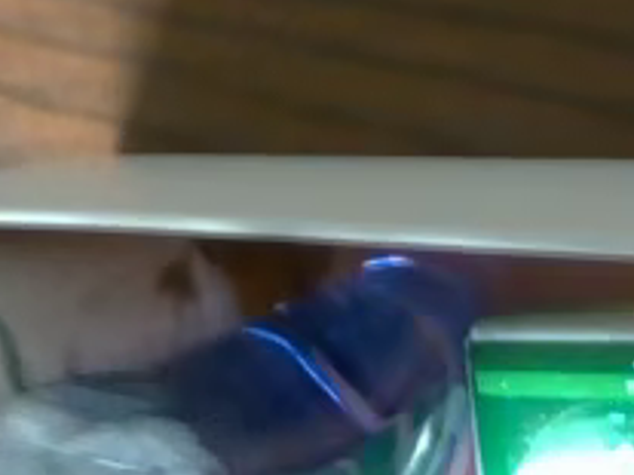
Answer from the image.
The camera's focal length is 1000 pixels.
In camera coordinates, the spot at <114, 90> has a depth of 23.9 centimetres.
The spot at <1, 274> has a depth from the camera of 15.9 centimetres.
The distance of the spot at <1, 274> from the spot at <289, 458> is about 5.3 centimetres.
